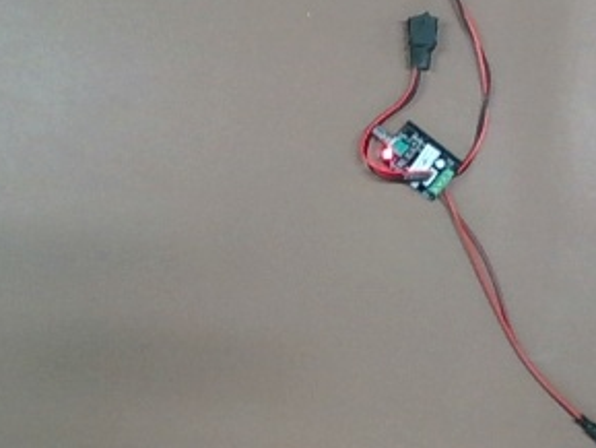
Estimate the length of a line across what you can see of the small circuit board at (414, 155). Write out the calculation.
True size ≈ 4.9 cm
Opposite edges: (395, 139), (448, 185)
Size in the image = sqrt((448 - 395)^2 + (185 - 139)^2) = 70 px
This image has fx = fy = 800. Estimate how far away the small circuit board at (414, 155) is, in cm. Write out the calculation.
Depth = focal length * true size / size in the image = 800 * 4.9 / 70 = 56.0 cm
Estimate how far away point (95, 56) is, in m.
0.565
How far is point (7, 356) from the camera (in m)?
0.568
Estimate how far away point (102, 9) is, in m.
0.564
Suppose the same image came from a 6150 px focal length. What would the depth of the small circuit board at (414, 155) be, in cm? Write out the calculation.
Depth = focal length * true size / size in the image = 6150 * 4.9 / 70 = 430.5 cm
